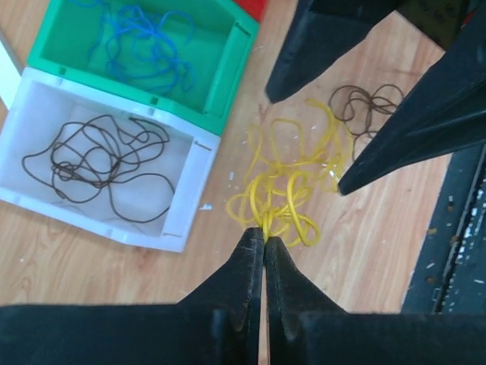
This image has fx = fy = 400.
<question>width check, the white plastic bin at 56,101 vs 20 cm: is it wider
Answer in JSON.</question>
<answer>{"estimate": false}</answer>
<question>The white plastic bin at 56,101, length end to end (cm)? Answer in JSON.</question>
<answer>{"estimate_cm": 18.5}</answer>
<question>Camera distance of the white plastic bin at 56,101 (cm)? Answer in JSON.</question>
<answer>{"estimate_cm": 39.0}</answer>
